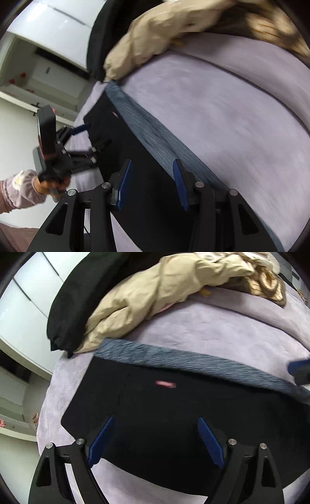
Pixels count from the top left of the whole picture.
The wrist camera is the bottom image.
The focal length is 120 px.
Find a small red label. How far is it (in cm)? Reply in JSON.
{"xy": [165, 384], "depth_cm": 14.7}
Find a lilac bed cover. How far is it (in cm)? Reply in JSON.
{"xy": [213, 329], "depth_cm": 16.2}
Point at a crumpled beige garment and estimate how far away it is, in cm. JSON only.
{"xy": [155, 291], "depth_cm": 15.7}
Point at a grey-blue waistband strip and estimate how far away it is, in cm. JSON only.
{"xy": [194, 364], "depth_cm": 14.5}
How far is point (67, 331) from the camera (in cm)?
16.6
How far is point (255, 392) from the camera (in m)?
0.11
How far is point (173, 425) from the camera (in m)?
0.12
